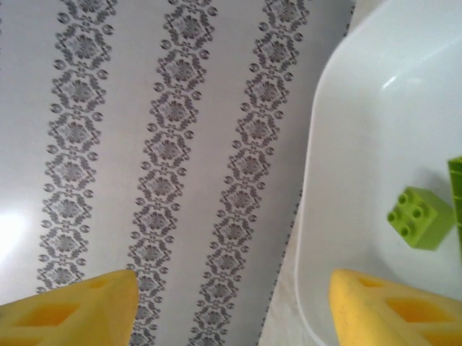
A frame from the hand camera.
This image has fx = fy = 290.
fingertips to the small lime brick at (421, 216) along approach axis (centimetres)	8.7
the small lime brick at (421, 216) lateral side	right
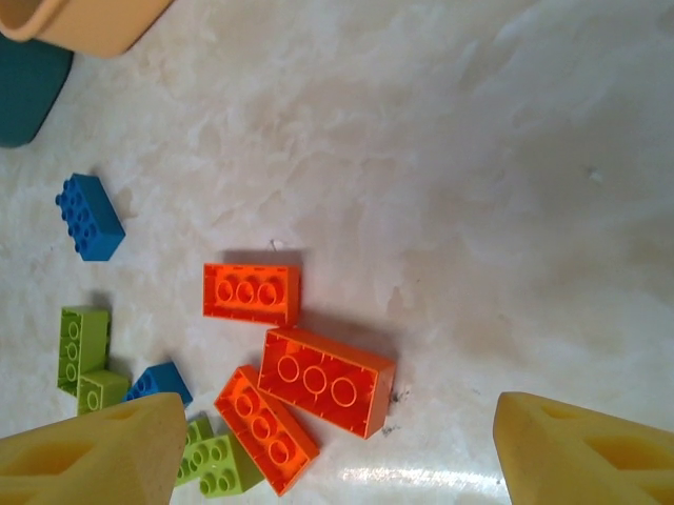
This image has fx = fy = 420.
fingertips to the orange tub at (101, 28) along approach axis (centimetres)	25.1
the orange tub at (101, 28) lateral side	left
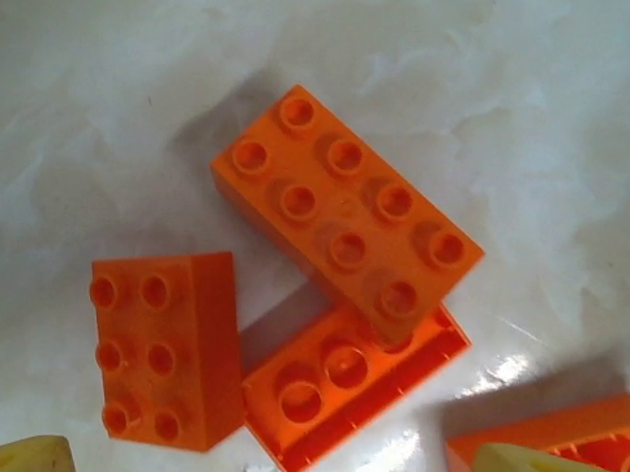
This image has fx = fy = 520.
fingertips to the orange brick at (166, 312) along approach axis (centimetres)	3.7
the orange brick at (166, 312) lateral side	left
